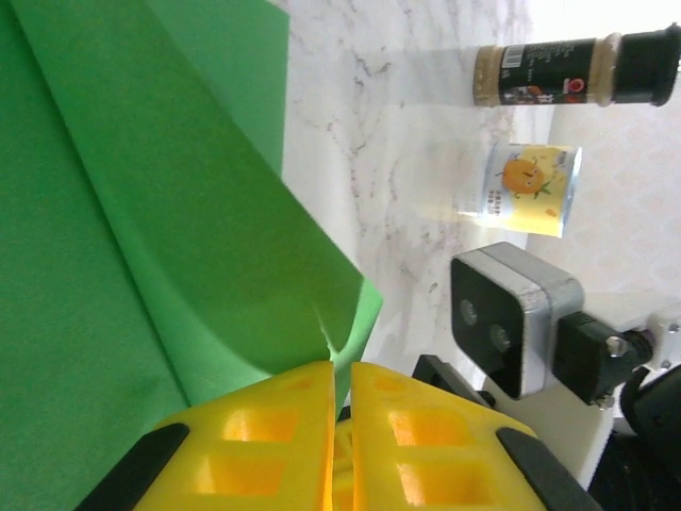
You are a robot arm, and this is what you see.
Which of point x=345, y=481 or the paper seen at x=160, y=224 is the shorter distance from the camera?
Going with the paper seen at x=160, y=224.
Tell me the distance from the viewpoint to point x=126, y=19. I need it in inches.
2.6 inches from the camera.
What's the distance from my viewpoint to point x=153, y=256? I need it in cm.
The camera is 8.0 centimetres from point x=153, y=256.
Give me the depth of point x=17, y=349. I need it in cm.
About 7.0 centimetres from the camera.
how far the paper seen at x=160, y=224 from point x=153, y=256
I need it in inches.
About 0.3 inches.
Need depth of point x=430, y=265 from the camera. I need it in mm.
About 258 millimetres.
